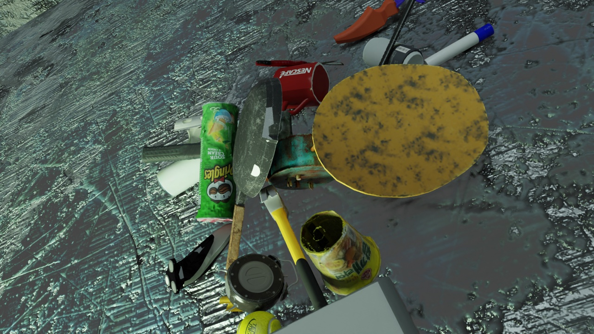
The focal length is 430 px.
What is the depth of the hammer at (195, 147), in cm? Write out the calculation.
Opposite edges: (141, 160), (291, 122)
Actual size across the view ≈ 31.2 cm
Apparent size = √((291 - 141)² + (160 - 122)²) = 155 px
Depth = focal length · actual size / apparent size = 430 · 31.2 / 155 = 86.6 cm
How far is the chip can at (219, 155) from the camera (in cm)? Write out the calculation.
Opposite edges: (220, 102), (215, 222)
Actual size across the view ≈ 22.5 cm
Apparent size = √((220 - 215)² + (222 - 102)²) = 120 px
Depth = focal length · actual size / apparent size = 430 · 22.5 / 120 = 80.6 cm
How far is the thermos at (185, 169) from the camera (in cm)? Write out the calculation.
Opposite edges: (179, 119), (177, 195)
Actual size across the view ≈ 16.4 cm
Apparent size = √((179 - 177)² + (195 - 119)²) = 76 px
Depth = focal length · actual size / apparent size = 430 · 16.4 / 76 = 92.8 cm
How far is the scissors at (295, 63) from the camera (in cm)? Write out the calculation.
Opposite edges: (255, 63), (343, 63)
Actual size across the view ≈ 20.0 cm
Apparent size = 343 - 255 = 88 px
Depth = focal length · actual size / apparent size = 430 · 20.0 / 88 = 97.7 cm
